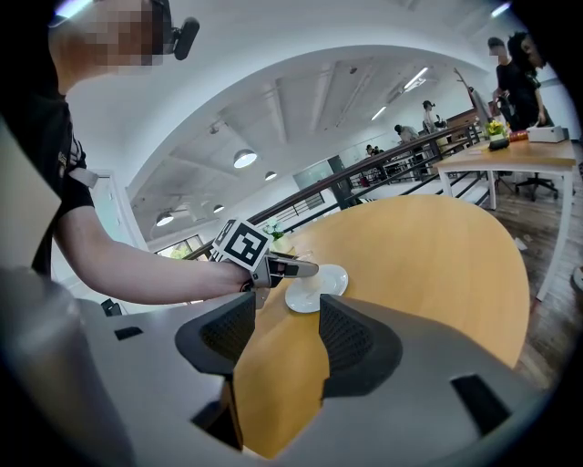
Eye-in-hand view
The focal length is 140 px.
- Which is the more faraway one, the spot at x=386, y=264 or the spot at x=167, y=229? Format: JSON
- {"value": "spot at x=167, y=229"}
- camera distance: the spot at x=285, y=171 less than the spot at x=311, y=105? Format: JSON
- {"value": false}
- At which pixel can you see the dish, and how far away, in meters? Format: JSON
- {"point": [331, 283], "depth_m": 0.30}
